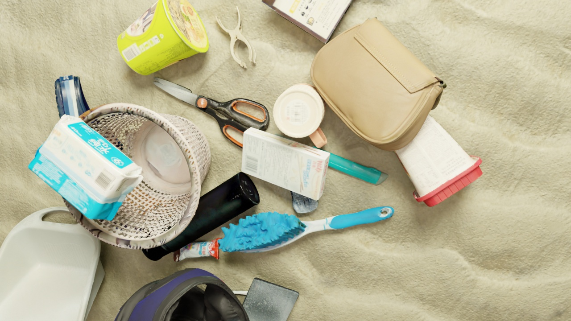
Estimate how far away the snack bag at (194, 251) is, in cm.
81.3
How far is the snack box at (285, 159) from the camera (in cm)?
71.4
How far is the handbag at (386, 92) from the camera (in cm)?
64.5
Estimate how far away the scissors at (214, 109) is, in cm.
75.0
